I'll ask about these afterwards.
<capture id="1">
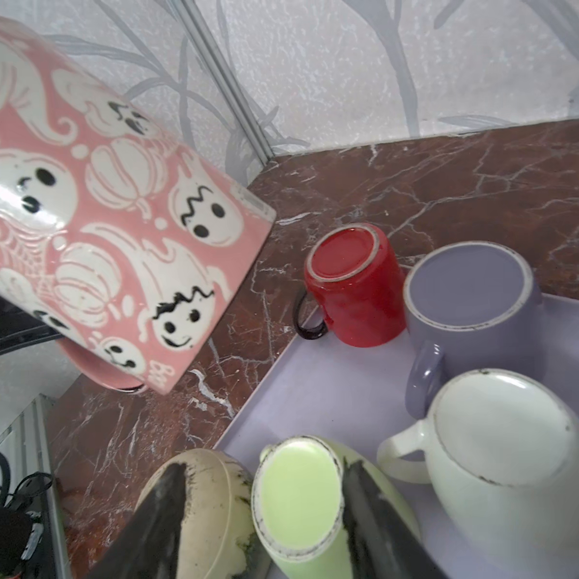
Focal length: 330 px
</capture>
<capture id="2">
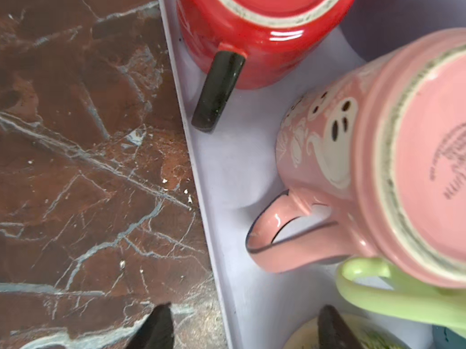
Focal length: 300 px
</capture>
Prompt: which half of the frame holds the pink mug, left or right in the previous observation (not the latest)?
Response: left

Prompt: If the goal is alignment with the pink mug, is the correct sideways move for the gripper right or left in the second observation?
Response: right

